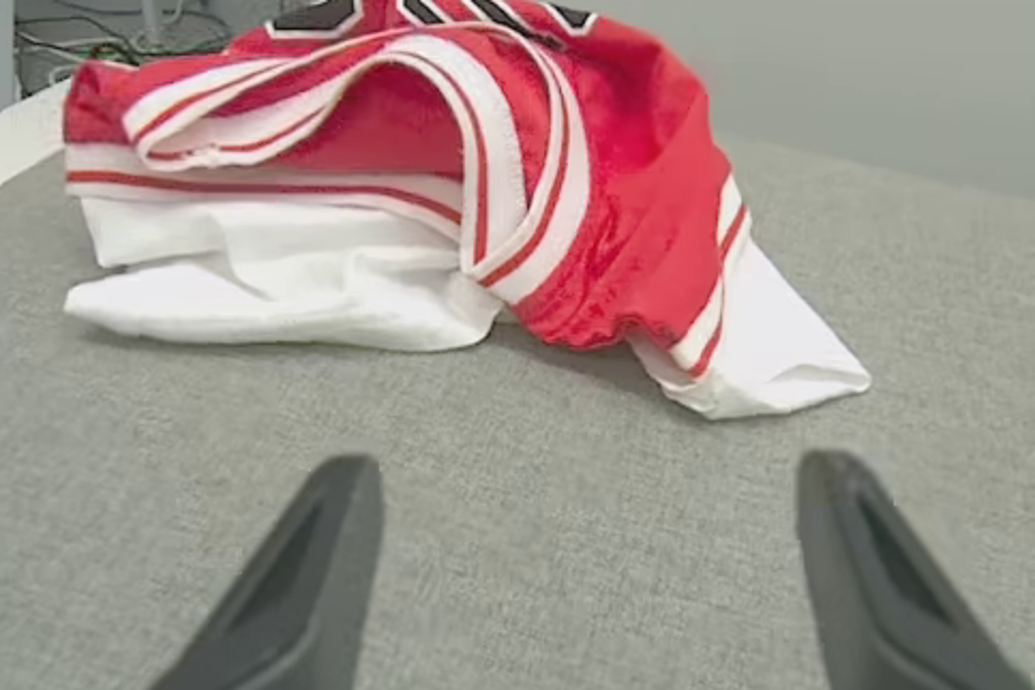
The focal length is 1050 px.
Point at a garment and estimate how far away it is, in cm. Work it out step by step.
Pixel: (431, 161)
Opposite edges: (66, 128), (749, 224)
Size in pixels = √((749 - 66)² + (224 - 128)²) = 690 px
Real size ≈ 21.2 cm
Distance from the camera = focal length · real size / size in pixels = 1050 · 21.2 / 690 = 32.3 cm
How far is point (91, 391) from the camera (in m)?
0.280
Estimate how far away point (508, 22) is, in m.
0.334
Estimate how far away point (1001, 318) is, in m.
0.344
